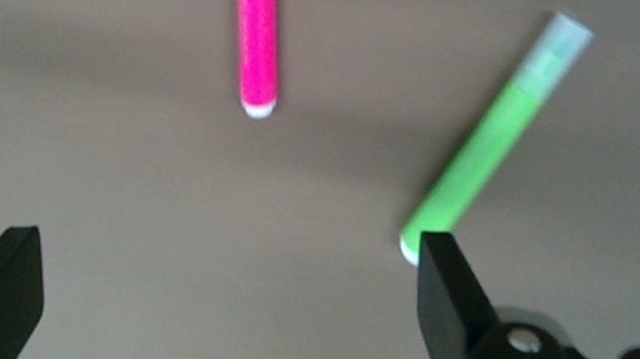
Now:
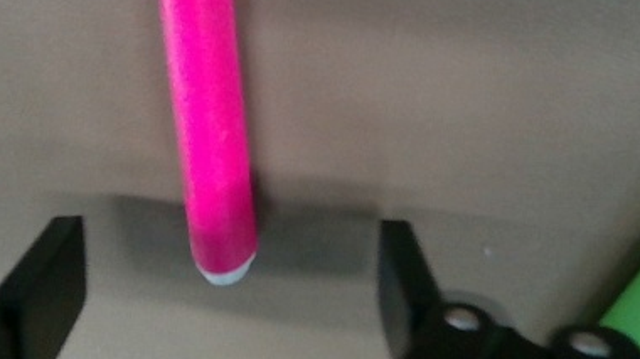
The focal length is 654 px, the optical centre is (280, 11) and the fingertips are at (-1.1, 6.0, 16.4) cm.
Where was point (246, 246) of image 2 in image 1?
[272, 93]
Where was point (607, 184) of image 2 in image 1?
[465, 68]
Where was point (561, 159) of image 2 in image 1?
[442, 55]
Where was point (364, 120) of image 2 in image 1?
[339, 30]
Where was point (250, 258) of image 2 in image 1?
[273, 102]
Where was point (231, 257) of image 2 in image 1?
[264, 95]
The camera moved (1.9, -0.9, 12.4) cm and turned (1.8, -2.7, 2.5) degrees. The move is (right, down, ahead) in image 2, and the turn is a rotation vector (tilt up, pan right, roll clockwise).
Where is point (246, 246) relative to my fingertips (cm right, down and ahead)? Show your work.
Match in image 1: (272, 93)
Lens distortion: small
Corrected for the turn = (272, 93) rotated by (-1.8, 2.7, -2.5) degrees = (307, 114)
Disparity in y = 114 - 246 = -132 px
Pixels from centre = 114 - 11 = 103 px
Depth = (focal length * move down - pixels from centre * move ahead) / disparity = (654 * (-0.9) - 103 * 12.4) / (-132) = (-588.6 - 1277.2) / (-132) = -1865.8 / (-132) = 14.1 cm
Right of the camera = (x - centre x) * depth / focal length = (246 - 280) * 14.1 / 654 = -0.7 cm
Down from the camera = (y - centre y) * depth / focal length = (246 - 11) * 14.1 / 654 = 5.1 cm
Offset = (right, down, depth) - fingertips = (-0.7, 5.1, 14.1) - (-1.1, 6.0, 16.4) = (0.4, -0.9, -2.3) cm
Would the fingertips close on that exact spot? maybe
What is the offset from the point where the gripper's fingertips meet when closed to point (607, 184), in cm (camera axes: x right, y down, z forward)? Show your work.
Match in image 1: (465, 68)
Lens distortion: small
Corrected for the turn = (465, 68) rotated by (-1.8, 2.7, -2.5) degrees = (502, 81)
Disparity in x = 502 - 607 = -105 px
Pixels from centre = 502 - 280 = 222 px
Depth = (focal length * move right - pixels from centre * move ahead) / disparity = (654 * 1.9 - 222 * 12.4) / (-105) = (1242.6 - 2752.8) / (-105) = -1510.2 / (-105) = 14.4 cm
Right of the camera = (x - centre x) * depth / focal length = (607 - 280) * 14.4 / 654 = 7.2 cm
Down from the camera = (y - centre y) * depth / focal length = (184 - 11) * 14.4 / 654 = 3.8 cm
Offset = (right, down, depth) - fingertips = (7.2, 3.8, 14.4) - (-1.1, 6.0, 16.4) = (8.3, -2.2, -2.0) cm
Would the fingertips close on that exact spot? no
